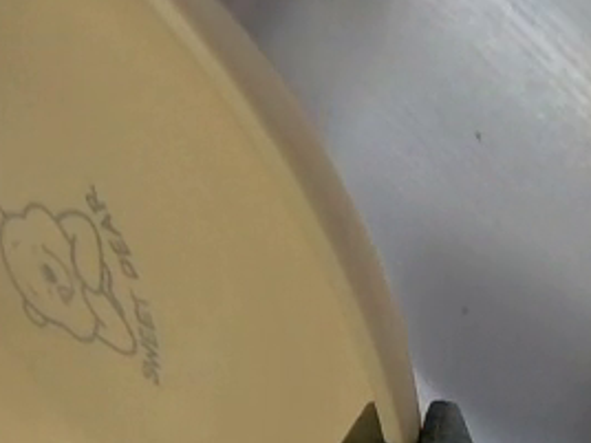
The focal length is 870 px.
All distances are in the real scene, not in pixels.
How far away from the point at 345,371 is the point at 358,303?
0.03 m

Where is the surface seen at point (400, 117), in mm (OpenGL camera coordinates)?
(49, 48, -405)

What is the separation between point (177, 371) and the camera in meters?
0.18

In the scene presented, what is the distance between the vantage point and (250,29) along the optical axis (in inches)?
17.39

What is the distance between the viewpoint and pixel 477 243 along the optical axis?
38.6 cm

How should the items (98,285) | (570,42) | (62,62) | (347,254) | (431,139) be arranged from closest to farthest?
(347,254) → (62,62) → (98,285) → (570,42) → (431,139)

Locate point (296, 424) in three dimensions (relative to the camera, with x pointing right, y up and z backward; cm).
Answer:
(0.0, -3.8, -16.3)

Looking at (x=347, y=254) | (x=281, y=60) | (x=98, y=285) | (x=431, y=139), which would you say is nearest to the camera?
(x=347, y=254)

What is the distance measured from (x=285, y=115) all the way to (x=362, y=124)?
0.29 meters

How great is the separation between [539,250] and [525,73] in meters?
0.08

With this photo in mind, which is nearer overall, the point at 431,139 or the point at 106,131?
the point at 106,131

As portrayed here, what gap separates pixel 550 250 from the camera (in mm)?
371

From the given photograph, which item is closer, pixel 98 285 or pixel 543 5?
pixel 98 285

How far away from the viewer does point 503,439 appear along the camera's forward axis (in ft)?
1.23

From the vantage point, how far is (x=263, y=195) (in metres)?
0.14

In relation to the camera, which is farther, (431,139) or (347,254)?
(431,139)

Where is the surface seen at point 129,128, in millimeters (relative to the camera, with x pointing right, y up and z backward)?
(-28, 15, -158)

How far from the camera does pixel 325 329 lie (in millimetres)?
148

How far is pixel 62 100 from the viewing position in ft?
0.55

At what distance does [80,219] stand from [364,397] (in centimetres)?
6.9

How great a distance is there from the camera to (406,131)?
40.3 centimetres

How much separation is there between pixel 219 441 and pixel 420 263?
230 mm

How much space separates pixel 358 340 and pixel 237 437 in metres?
0.06
